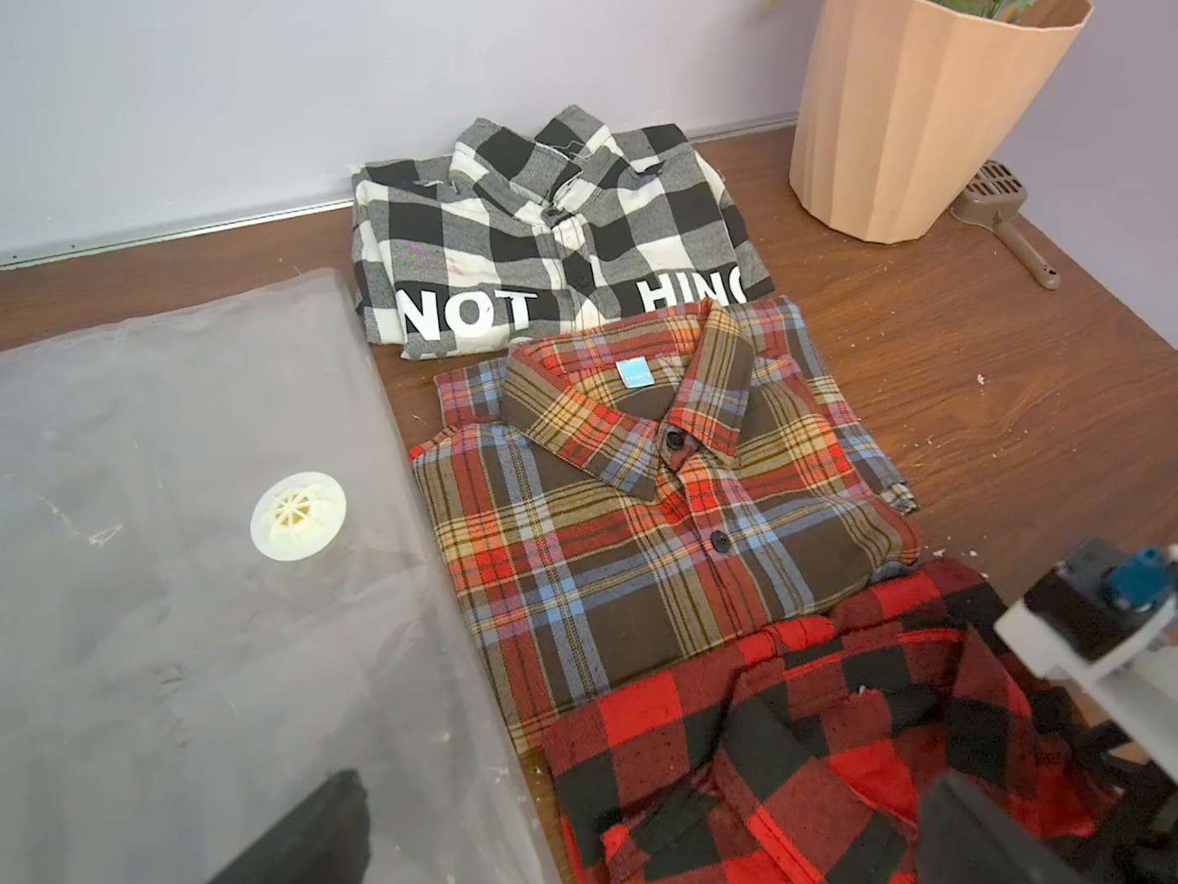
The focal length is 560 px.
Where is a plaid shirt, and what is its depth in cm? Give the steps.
Position in the image: (572, 229)
Edge pixels: (354, 260), (725, 189)
Apparent size = sqrt((725 - 354)^2 + (260 - 189)^2) = 378 px
True size ≈ 29.4 cm
Depth = focal length * true size / apparent size = 560 * 29.4 / 378 = 43.6 cm
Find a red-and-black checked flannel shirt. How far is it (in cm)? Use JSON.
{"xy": [745, 775], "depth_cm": 25.4}
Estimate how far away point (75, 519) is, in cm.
31.9
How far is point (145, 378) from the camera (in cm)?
36.6
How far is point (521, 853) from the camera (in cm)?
26.8
